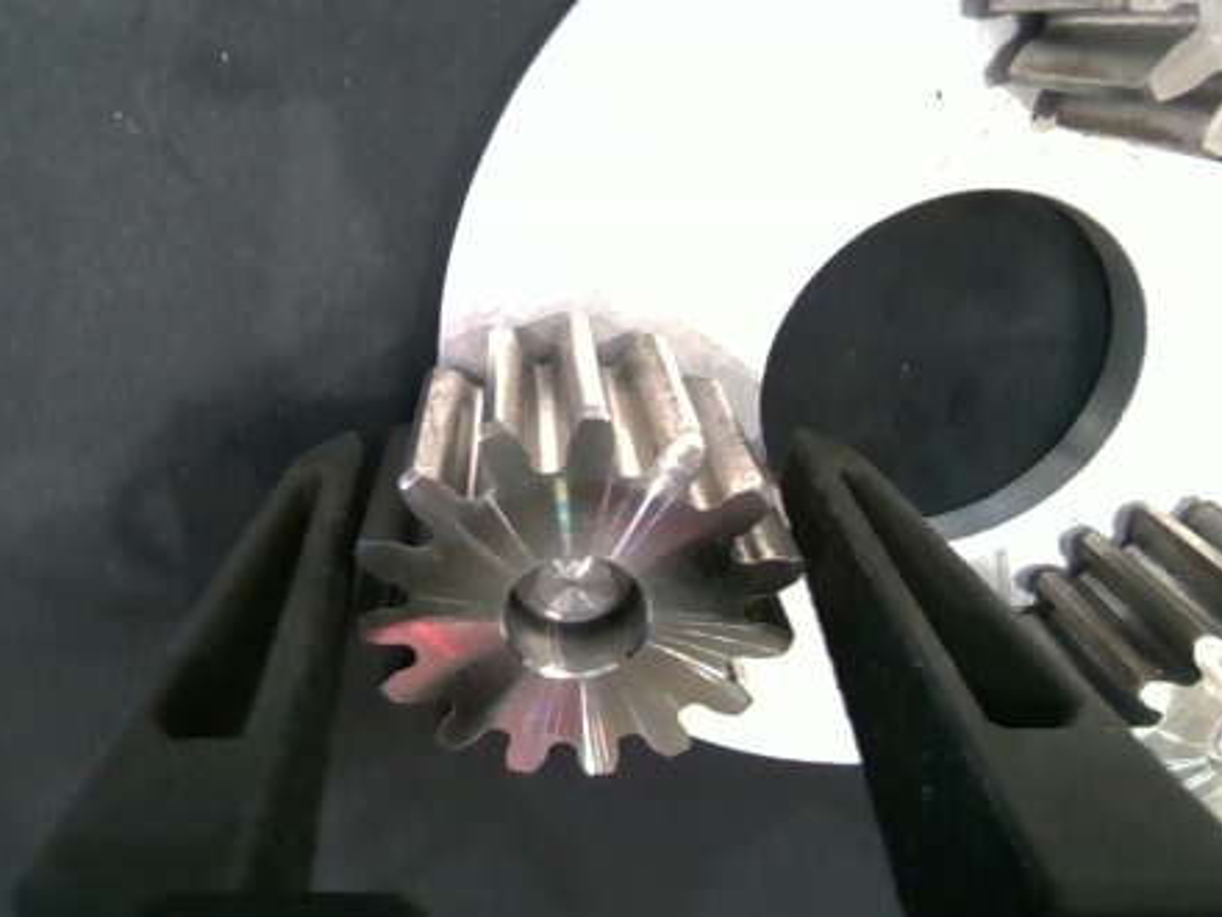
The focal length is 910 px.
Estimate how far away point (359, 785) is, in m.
0.167
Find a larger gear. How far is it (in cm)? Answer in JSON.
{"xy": [1165, 70], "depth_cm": 7.9}
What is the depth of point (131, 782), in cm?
7.1
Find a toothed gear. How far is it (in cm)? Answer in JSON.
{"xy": [584, 484], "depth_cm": 9.5}
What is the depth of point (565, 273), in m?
0.114
